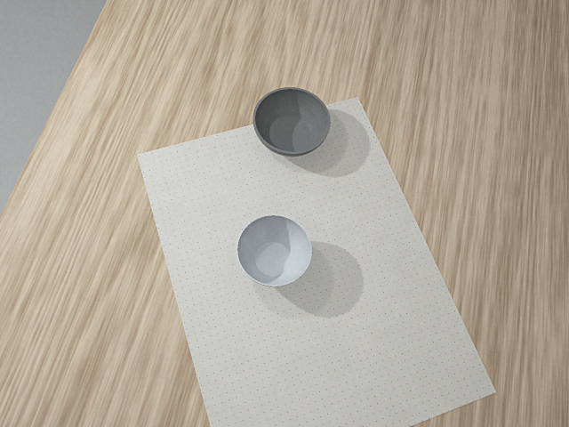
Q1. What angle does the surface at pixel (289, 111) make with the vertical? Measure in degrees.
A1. 45

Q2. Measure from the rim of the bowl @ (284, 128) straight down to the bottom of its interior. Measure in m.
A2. 0.04

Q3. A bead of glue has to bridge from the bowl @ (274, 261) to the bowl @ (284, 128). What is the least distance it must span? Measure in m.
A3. 0.10

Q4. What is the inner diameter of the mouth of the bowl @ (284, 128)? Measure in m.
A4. 0.11

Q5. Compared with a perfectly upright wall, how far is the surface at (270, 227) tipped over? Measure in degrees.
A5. 31

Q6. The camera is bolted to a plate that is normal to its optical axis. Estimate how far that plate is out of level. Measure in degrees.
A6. 23

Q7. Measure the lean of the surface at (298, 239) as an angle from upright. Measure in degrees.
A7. 30

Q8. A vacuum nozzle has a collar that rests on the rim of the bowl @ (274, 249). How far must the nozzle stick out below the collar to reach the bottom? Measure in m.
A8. 0.04

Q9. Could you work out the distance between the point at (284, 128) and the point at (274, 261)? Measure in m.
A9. 0.23

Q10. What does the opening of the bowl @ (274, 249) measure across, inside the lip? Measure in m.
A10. 0.10

